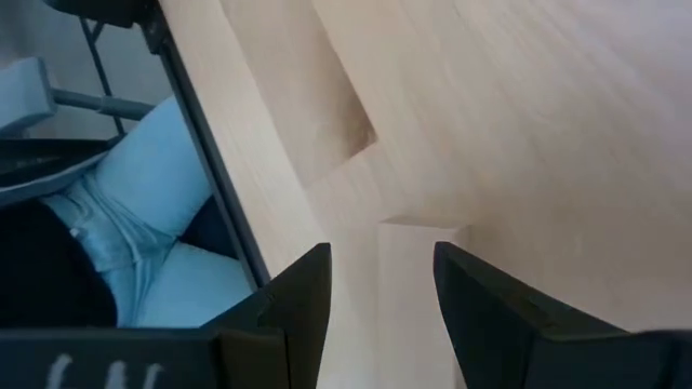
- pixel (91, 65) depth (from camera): 1772 millimeters.
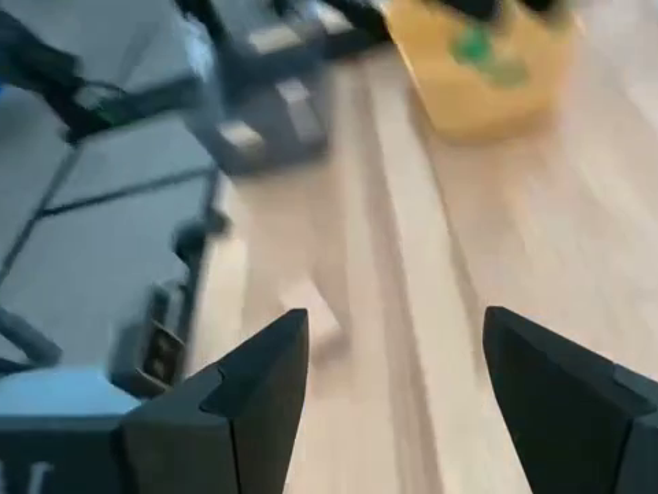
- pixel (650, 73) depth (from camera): 405 millimeters.
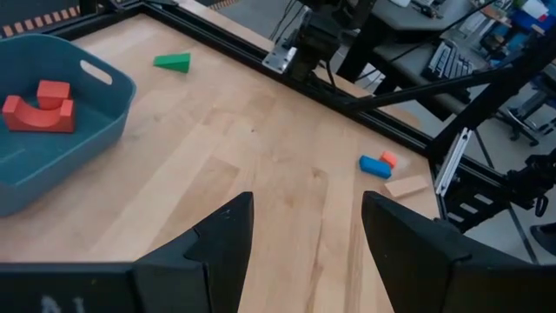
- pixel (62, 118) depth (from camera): 330 millimeters.
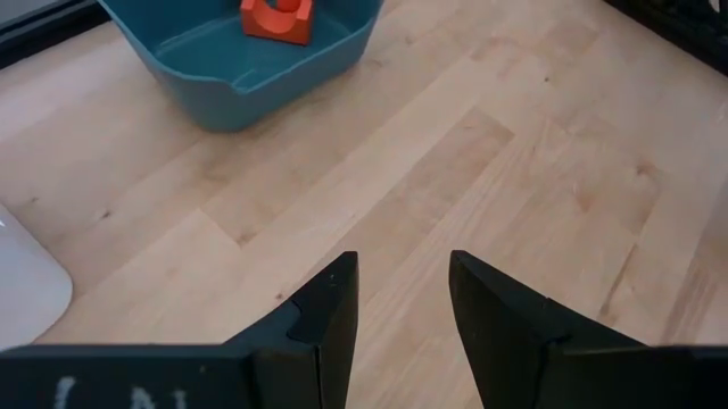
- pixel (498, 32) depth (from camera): 414 millimeters.
